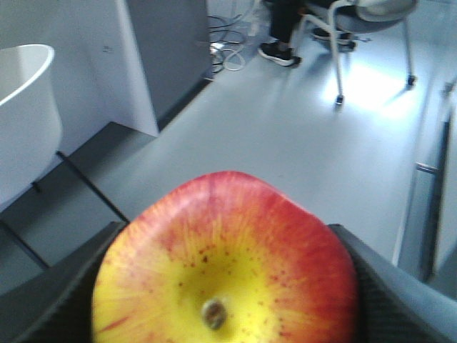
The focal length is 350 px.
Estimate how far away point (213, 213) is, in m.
0.094
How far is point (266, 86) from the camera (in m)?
2.180
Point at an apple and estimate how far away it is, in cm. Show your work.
Location: (224, 262)
Endpoints: (104, 257), (350, 257)
Size in pixels = 350 - 104 = 246 px
Physical size ≈ 6.4 cm
Depth = focal length · physical size / size in pixels = 350 · 6.4 / 246 = 9.1 cm
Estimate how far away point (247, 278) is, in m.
0.088
